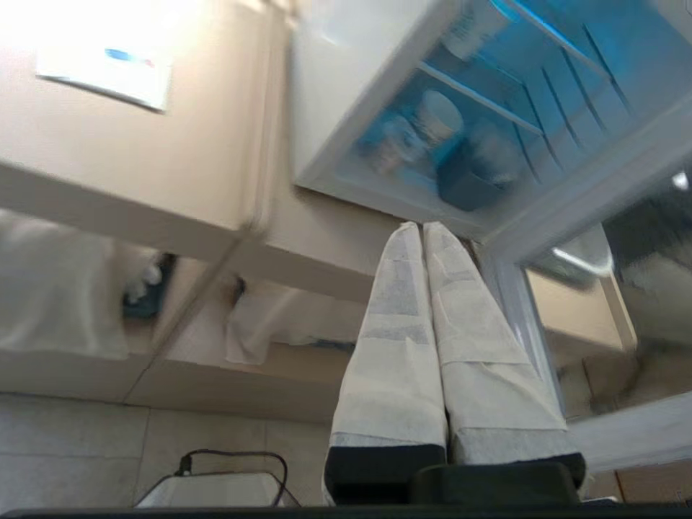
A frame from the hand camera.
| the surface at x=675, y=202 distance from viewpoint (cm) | 56 |
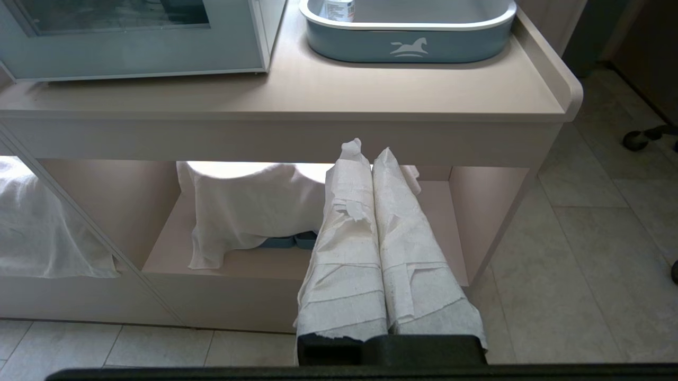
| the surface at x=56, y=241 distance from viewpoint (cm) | 87 |
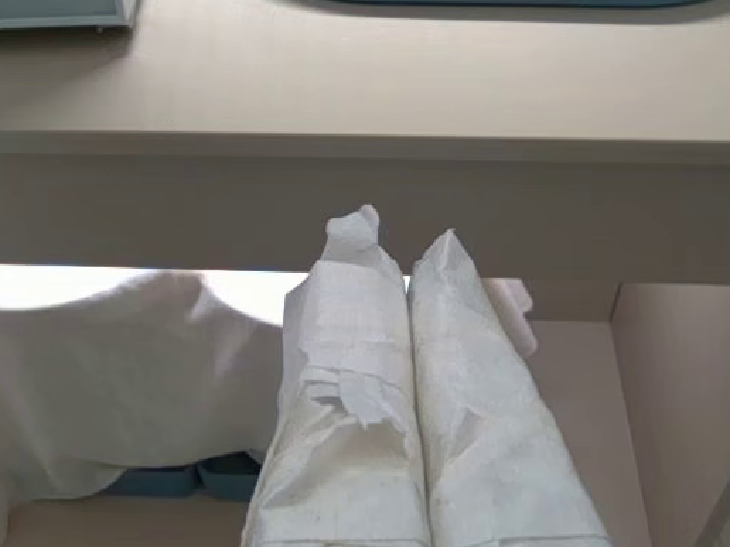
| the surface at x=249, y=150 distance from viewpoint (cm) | 48 |
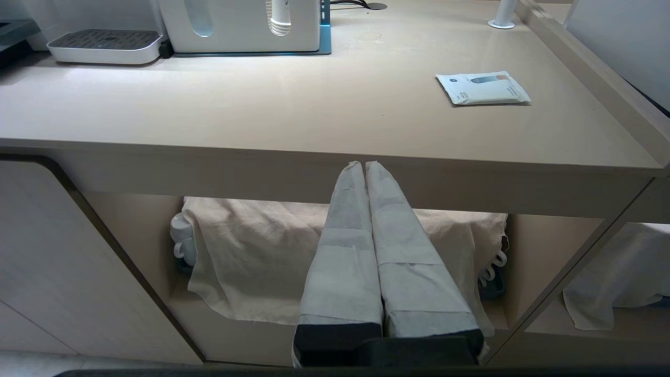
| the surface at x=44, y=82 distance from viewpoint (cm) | 57 |
